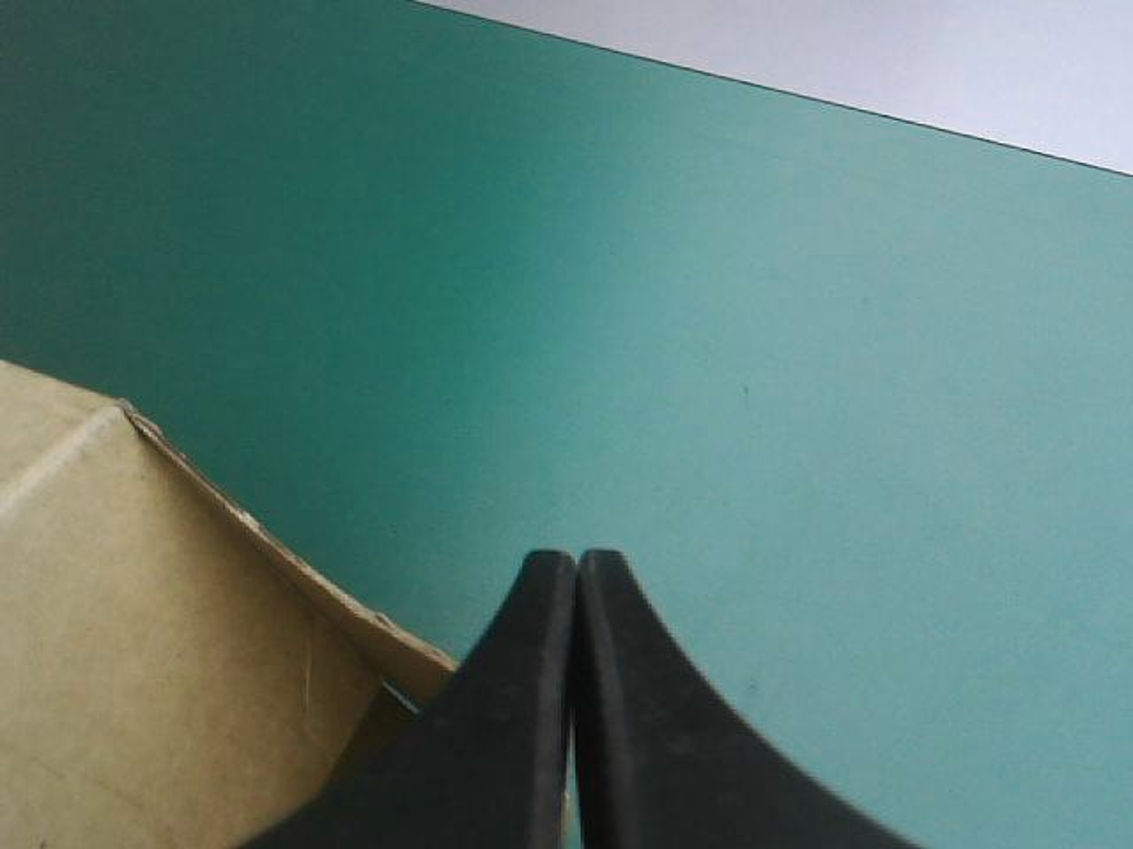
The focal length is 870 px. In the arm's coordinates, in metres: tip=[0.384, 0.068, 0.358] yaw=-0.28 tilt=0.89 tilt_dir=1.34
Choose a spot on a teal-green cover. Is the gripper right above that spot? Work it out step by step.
Teal-green cover: at (797, 354)
Spot straight below the gripper: (592, 799)
Error right in the picture ≈ 0.109 m
Error up in the picture ≈ 0.219 m
Picture right, in the arm's axes = (cos(yaw), sin(yaw)) = (cos(-0.28), sin(-0.28)) = (0.961, -0.276)
Picture up, in the arm's axes = (-sin(yaw), cos(yaw)) = (0.276, 0.961)
Move = error right × picture right + error up × picture up = 0.109 × (0.961, -0.276) + 0.219 × (0.276, 0.961) = (0.165, 0.180) m
New position = tip + move = (0.384, 0.068) + (0.165, 0.180) = (0.549, 0.248) m
Length of the move = √(0.165² + 0.180²) = 0.244 m
Lined up (within 0.02 m)? 0.244 ≥ 0.02, so no
